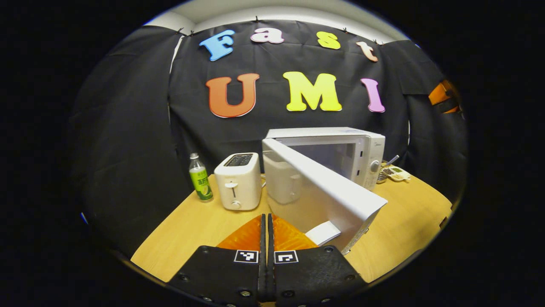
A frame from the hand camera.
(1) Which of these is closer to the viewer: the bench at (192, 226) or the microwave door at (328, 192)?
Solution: Looks like the microwave door.
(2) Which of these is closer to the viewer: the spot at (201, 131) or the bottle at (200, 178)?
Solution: Looks like the bottle at (200, 178).
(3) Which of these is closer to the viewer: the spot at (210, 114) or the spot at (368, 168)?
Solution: Looks like the spot at (368, 168).
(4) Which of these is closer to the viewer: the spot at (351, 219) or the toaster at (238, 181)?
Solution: Looks like the spot at (351, 219).
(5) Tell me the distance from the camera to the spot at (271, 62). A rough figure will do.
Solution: Looks like 64 cm.
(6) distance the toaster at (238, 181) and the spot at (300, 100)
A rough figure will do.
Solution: Somewhere around 62 cm.
